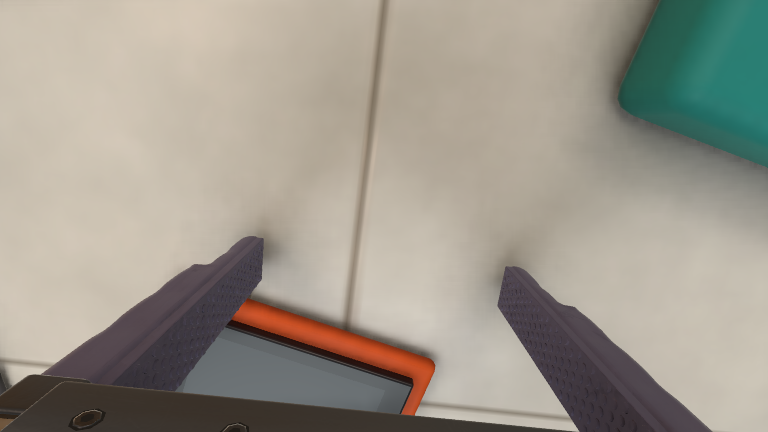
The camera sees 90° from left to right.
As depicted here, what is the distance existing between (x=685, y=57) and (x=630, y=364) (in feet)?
0.405

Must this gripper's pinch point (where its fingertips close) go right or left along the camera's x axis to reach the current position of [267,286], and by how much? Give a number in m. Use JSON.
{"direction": "left", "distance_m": 0.067}

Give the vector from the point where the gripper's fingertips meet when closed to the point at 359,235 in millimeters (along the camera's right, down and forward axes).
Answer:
(-13, -20, 9)

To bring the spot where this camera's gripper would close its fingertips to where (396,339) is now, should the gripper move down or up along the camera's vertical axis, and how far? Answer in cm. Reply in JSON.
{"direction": "down", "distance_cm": 4.4}

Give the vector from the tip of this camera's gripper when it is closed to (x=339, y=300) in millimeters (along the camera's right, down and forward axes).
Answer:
(-26, 19, 17)

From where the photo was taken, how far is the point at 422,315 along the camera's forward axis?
22.6 cm

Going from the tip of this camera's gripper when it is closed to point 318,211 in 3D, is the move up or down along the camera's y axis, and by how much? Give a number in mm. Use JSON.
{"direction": "up", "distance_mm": 33}

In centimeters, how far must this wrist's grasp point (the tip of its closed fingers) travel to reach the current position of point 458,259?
4.5

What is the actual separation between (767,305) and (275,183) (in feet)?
0.974

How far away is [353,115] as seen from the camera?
0.200 meters

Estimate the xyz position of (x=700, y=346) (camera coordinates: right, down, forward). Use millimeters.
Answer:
(193, 80, 233)

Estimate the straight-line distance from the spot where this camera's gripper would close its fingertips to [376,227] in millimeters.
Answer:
26

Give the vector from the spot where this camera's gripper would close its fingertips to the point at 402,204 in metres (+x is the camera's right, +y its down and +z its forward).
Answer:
(0.011, -0.037, 0.005)

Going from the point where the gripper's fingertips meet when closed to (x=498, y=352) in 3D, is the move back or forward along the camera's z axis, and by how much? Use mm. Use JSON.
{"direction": "forward", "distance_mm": 26}

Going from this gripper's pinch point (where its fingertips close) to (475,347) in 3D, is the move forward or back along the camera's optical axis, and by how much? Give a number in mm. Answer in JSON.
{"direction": "forward", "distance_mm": 25}

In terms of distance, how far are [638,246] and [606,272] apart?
0.074 ft

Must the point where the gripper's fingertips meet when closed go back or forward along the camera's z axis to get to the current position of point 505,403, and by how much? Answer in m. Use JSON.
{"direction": "forward", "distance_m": 0.035}

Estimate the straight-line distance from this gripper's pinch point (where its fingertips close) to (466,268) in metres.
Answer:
0.050

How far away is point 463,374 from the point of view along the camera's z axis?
9.27 inches

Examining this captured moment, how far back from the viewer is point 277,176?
207mm
